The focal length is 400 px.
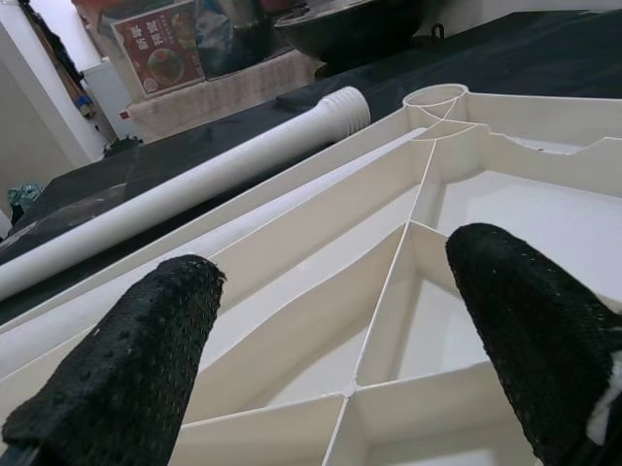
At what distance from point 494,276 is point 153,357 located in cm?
6.8

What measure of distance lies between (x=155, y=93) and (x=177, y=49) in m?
0.127

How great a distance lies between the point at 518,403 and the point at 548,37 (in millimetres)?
546

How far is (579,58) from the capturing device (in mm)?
391

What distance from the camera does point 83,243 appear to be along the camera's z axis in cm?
32.5

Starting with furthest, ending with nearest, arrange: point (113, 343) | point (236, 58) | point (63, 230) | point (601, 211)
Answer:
point (236, 58) → point (63, 230) → point (601, 211) → point (113, 343)

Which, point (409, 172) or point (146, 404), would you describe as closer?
point (146, 404)

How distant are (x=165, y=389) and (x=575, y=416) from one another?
69mm

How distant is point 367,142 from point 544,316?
0.864 ft

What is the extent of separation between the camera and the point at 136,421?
6.3 centimetres

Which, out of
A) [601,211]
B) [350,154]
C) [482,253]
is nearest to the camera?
[482,253]

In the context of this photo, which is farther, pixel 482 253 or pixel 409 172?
pixel 409 172

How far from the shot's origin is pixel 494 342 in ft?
0.272

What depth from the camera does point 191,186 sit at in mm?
347

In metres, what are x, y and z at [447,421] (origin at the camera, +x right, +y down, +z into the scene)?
(0.046, 0.065, 0.132)

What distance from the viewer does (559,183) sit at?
0.725ft

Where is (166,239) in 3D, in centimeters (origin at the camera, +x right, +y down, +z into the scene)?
(-9.6, 0.7, 25.9)

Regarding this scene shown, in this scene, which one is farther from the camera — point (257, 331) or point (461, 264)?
point (257, 331)

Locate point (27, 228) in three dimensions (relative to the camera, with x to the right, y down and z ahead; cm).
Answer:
(-31.8, 0.0, 43.6)

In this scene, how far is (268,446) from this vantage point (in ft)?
0.447

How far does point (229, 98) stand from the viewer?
103.2cm

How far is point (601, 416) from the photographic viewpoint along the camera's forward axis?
56 millimetres
